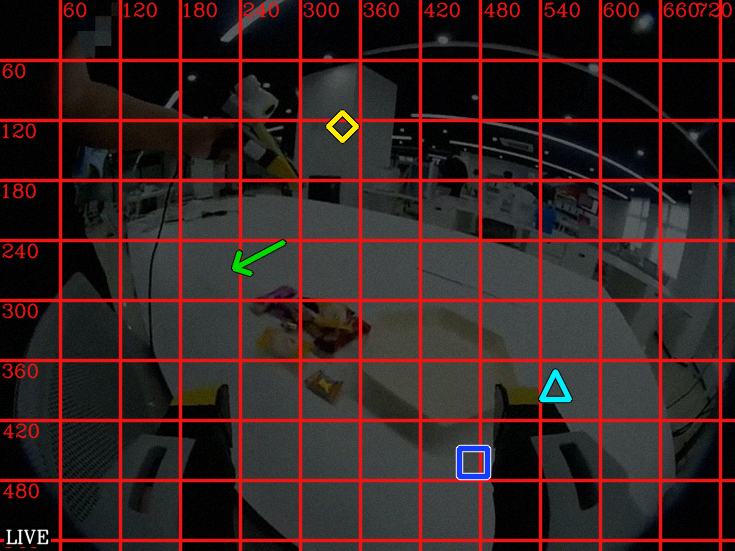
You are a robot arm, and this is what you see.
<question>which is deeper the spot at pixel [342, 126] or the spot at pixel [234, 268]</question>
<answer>the spot at pixel [342, 126]</answer>
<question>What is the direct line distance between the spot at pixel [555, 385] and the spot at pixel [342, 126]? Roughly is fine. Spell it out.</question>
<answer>one hundred twenty-four inches</answer>
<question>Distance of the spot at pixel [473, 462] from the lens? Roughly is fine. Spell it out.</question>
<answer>seven inches</answer>
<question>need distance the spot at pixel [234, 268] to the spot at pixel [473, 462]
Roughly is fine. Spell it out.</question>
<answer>twenty-three inches</answer>
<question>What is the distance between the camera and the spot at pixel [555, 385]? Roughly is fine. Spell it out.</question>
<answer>ten inches</answer>
